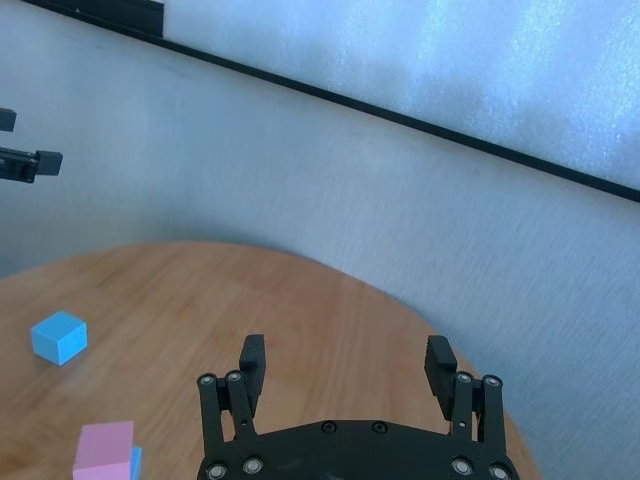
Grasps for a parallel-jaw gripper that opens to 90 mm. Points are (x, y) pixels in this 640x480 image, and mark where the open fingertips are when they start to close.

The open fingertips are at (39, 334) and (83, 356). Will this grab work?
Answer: Yes

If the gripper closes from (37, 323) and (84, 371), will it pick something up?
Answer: Yes

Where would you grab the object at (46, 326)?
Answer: [[38, 362], [88, 333]]

